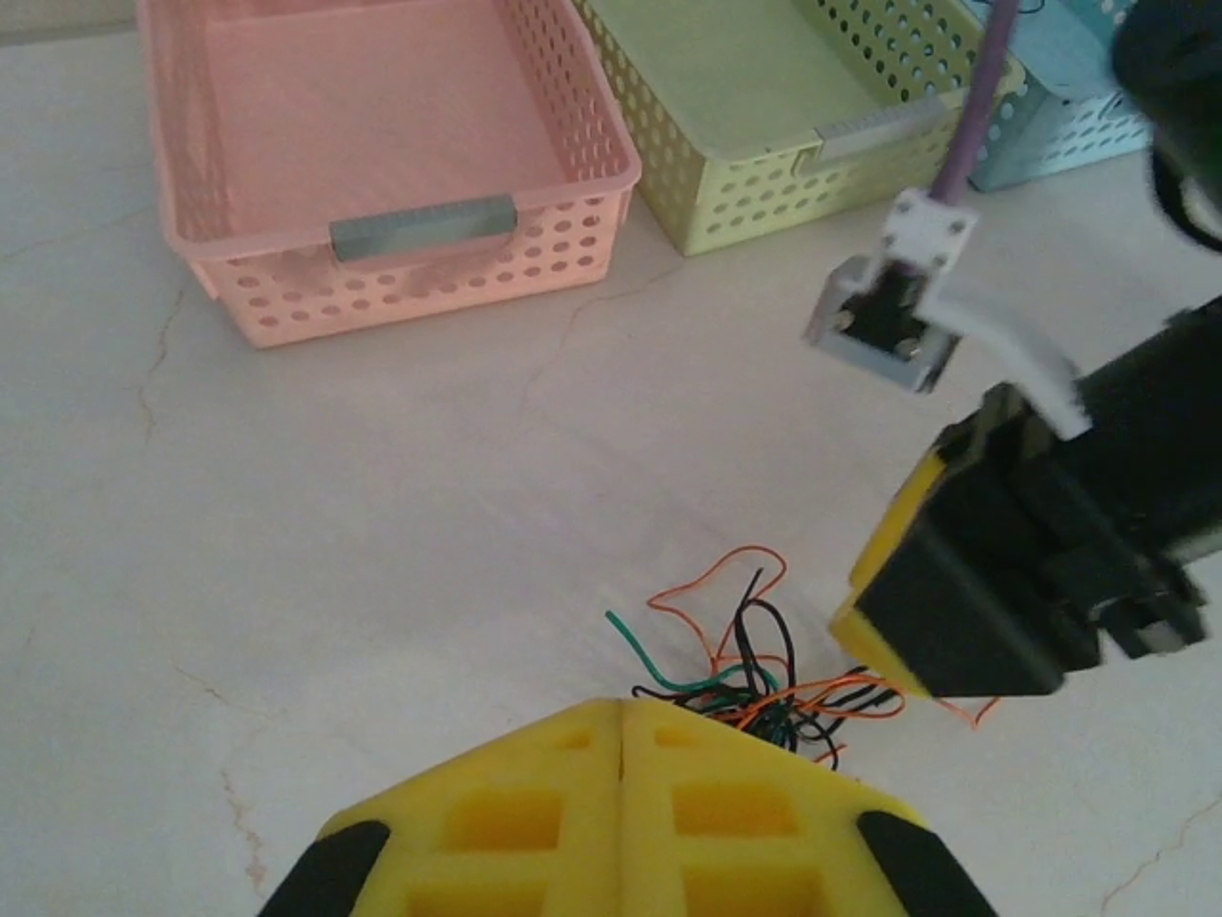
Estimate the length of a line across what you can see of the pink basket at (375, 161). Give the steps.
Real size ~ 20.8 cm
Edge pixels: (160, 178), (623, 126)
Apparent size = sqrt((623 - 160)**2 + (178 - 126)**2) = 466 px
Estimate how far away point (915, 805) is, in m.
0.312
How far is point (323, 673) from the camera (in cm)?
31.3
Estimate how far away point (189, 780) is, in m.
0.291
